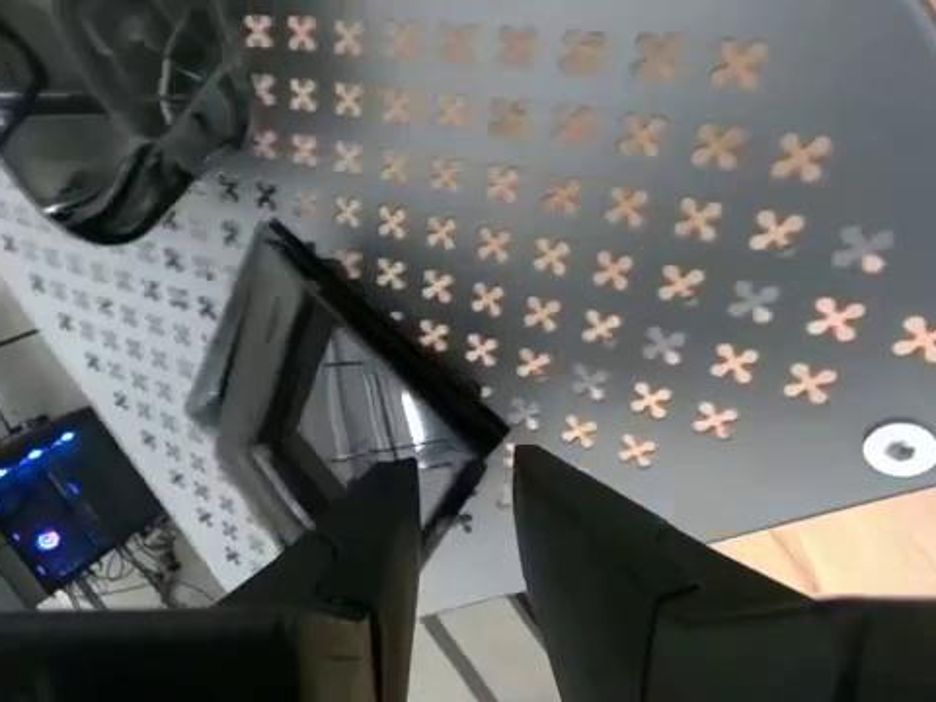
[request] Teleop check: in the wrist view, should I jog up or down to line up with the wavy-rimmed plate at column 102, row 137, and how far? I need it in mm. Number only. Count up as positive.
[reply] 54
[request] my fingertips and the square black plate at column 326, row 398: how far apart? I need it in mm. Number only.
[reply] 47
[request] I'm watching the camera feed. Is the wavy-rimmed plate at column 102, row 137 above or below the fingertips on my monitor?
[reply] above
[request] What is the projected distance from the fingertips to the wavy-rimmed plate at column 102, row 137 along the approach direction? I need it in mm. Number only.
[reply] 31
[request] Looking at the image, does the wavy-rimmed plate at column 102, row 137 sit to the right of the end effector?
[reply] no
